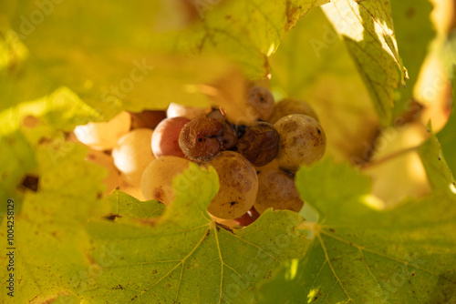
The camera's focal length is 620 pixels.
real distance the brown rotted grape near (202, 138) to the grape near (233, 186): 1.3 centimeters
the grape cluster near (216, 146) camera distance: 14.2 centimeters
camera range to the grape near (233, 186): 13.9 centimeters
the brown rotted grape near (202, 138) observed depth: 13.8 centimeters
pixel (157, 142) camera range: 14.9 centimeters
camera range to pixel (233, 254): 14.1 centimeters
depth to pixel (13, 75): 13.3 centimeters
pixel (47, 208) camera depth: 13.7 centimeters
